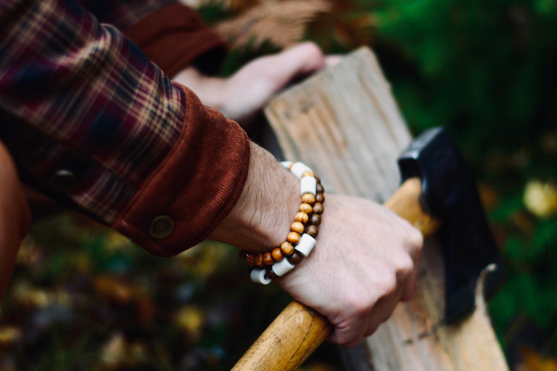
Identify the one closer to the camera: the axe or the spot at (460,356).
The axe
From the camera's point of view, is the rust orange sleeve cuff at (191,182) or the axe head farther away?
The axe head
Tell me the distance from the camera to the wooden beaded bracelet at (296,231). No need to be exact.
Roughly 52 cm
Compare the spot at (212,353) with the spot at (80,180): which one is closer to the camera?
The spot at (80,180)
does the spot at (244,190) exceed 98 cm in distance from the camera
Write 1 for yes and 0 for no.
0
